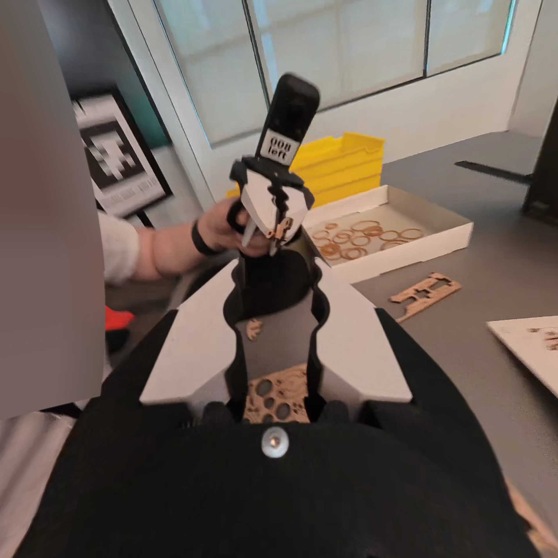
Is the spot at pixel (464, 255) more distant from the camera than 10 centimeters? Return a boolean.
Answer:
True
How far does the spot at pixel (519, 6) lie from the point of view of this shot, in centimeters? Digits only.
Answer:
202.7
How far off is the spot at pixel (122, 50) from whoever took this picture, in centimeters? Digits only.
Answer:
96.7
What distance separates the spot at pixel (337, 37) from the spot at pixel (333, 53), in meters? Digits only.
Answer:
0.107
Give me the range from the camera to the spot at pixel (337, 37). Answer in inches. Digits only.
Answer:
82.8
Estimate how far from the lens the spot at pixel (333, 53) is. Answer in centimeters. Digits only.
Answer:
215.9
